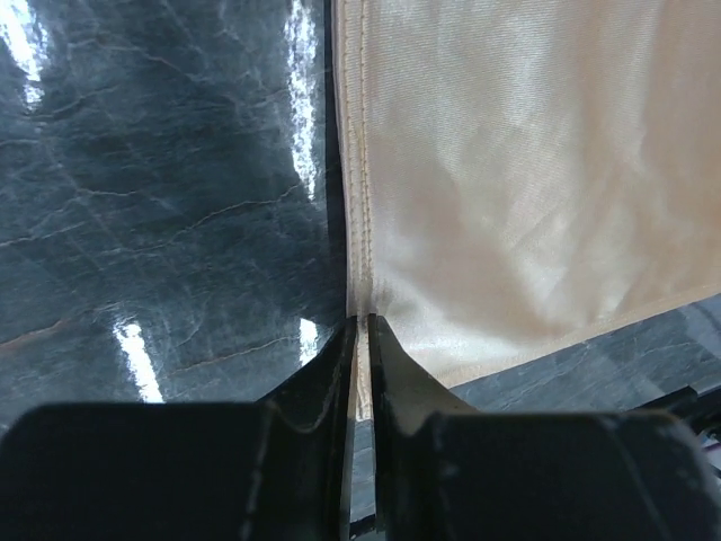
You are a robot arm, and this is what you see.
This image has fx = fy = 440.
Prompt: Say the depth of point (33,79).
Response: approx. 8.0 cm

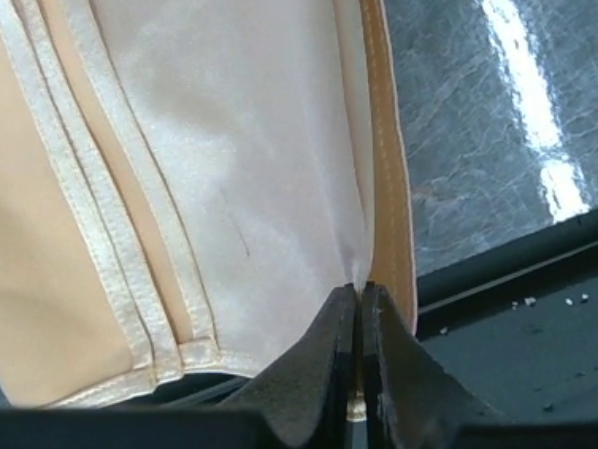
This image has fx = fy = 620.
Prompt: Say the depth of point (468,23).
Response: approx. 18.3 cm

